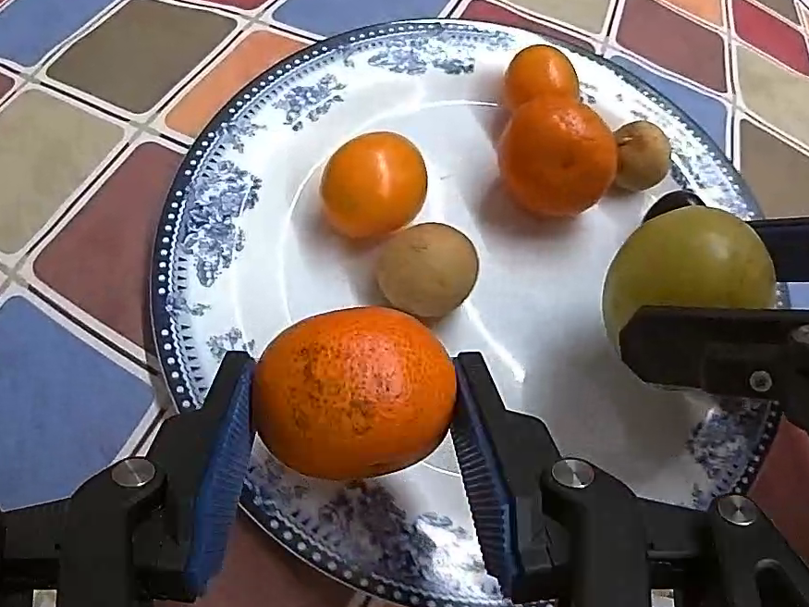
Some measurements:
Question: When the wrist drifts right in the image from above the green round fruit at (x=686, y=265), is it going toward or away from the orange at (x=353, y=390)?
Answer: Away from.

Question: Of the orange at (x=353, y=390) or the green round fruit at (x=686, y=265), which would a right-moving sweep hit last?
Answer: The green round fruit.

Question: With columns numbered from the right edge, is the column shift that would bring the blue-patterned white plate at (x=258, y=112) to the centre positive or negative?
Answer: Negative.

